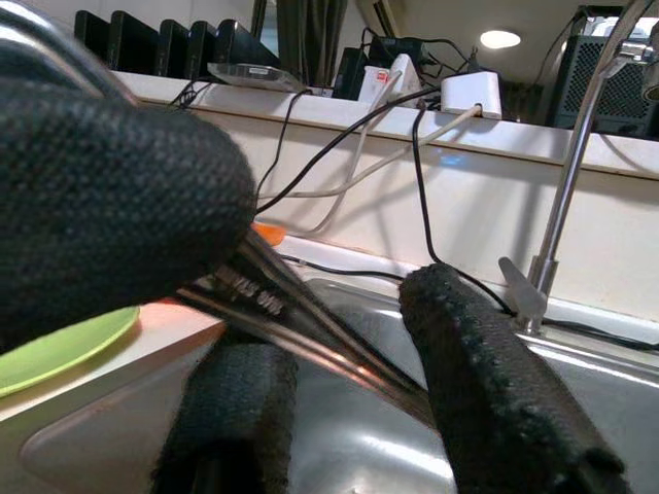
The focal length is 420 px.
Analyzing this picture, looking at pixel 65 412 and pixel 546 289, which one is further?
pixel 546 289

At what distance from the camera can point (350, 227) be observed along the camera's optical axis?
614 millimetres

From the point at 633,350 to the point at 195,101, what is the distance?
2.255 feet

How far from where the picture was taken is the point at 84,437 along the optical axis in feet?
0.603

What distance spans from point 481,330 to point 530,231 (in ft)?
1.704

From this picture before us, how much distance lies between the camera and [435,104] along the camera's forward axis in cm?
55.4

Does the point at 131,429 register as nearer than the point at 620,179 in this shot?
Yes

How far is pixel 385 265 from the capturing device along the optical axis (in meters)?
0.592

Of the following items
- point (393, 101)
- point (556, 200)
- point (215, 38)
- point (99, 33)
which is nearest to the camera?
point (556, 200)

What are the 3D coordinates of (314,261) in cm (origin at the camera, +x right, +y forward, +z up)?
(-2.4, 61.4, -2.7)

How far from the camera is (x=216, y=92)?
637mm

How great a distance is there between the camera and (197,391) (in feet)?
0.223

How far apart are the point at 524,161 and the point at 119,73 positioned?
65.9cm

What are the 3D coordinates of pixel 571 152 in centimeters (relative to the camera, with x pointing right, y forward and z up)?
(26.2, 45.2, 9.9)

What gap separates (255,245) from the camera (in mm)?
62

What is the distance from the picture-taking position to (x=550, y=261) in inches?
18.55

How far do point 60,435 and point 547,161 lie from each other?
531 mm

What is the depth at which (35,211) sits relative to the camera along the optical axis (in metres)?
0.045

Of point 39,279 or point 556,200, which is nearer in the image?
point 39,279

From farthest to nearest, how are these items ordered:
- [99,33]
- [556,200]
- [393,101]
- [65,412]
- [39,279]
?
[99,33]
[393,101]
[556,200]
[65,412]
[39,279]

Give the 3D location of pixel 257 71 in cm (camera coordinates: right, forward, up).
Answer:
(-9.8, 56.1, 23.2)

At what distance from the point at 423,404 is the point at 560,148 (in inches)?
19.58
